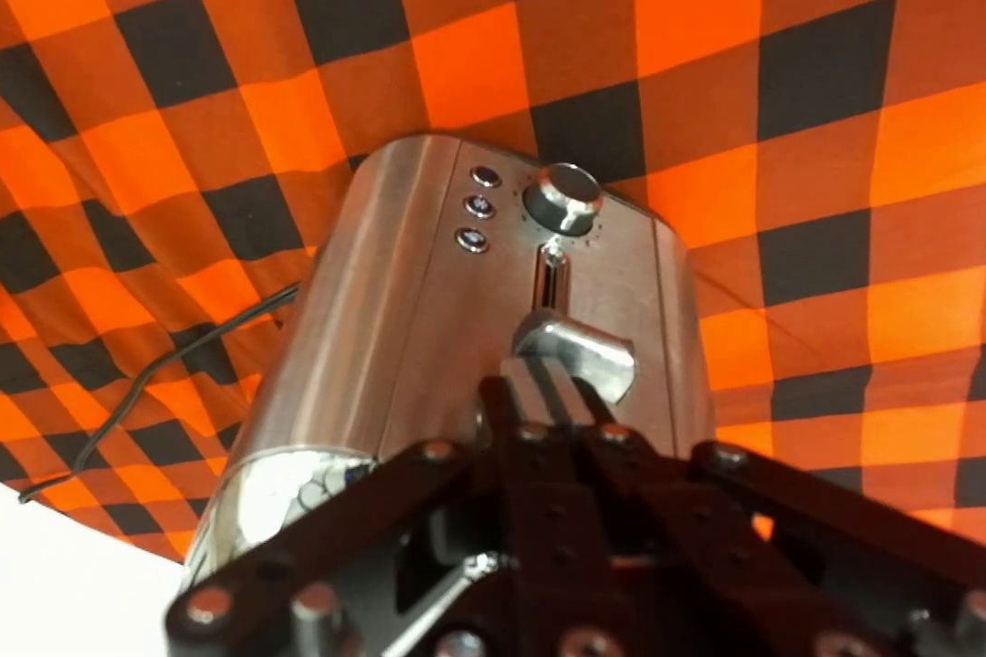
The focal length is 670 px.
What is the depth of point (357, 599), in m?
0.099
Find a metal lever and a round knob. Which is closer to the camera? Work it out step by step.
Metal lever: pixel (598, 355), depth ≈ 17.5 cm
Round knob: pixel (566, 196), depth ≈ 23.6 cm
Comparison: 17.5 < 23.6
Answer: metal lever
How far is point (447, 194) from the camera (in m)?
0.233
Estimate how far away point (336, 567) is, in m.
0.094
